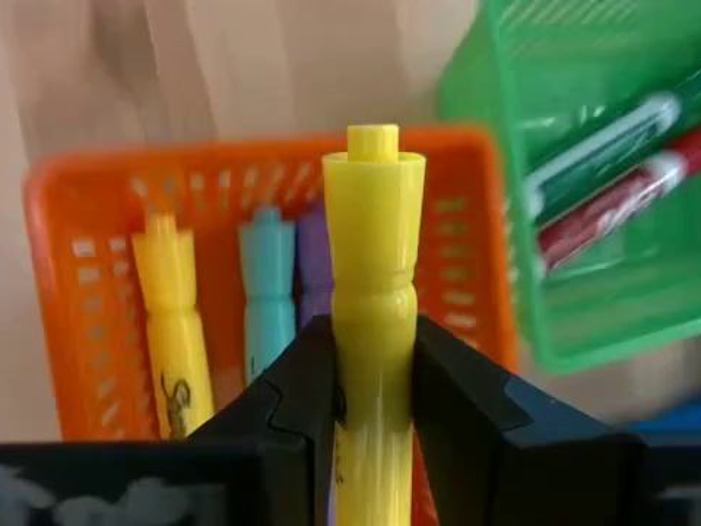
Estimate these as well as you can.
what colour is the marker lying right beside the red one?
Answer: it's green and white.
If I drew a straight line from the orange bin at (88, 278) to pixel (348, 468), how long would it be? No need to be exact.
Answer: approx. 76mm
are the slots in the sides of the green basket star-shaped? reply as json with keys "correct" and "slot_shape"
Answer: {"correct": false, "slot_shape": "rectangular"}
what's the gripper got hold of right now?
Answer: it's holding a yellow marker.
Estimate the distance between the camera and the orange bin at (88, 278). No need to be exact.
Answer: approx. 113mm
